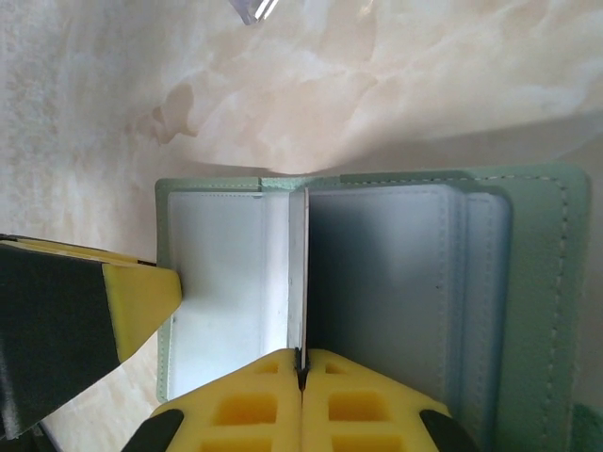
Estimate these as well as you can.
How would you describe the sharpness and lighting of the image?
Slightly soft, with dim, uneven lighting.

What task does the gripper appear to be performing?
It appears to be inserting a thin card into, or removing it from, a holder with translucent sleeves.

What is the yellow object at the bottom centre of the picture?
It is the pair of yellow gripper fingers, which have recessed openings.

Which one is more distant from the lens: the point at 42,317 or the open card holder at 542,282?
I'd go with the point at 42,317.

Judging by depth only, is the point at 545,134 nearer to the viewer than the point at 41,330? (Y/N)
Y.

